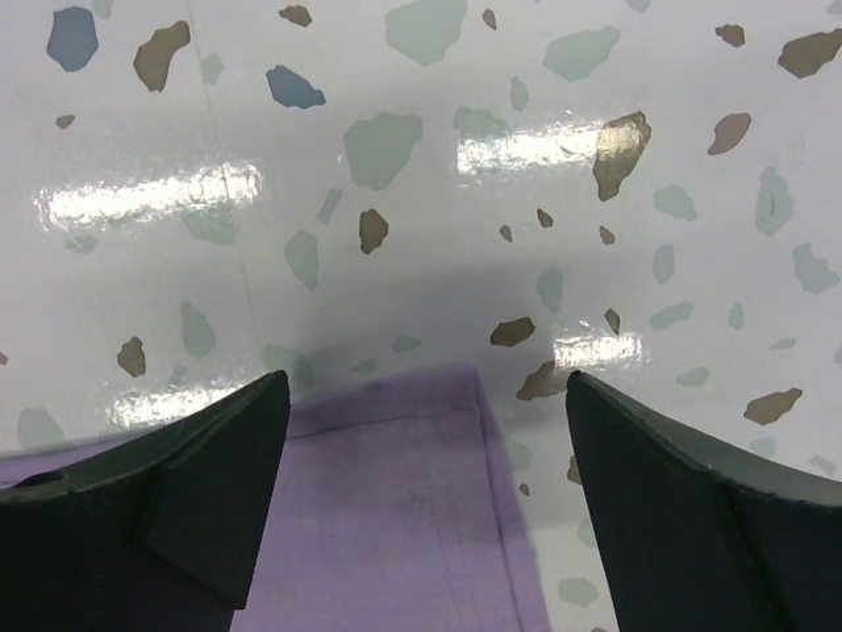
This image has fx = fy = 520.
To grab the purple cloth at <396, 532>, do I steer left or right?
left
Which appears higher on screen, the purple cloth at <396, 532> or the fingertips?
the fingertips
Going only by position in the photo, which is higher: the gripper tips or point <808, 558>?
the gripper tips
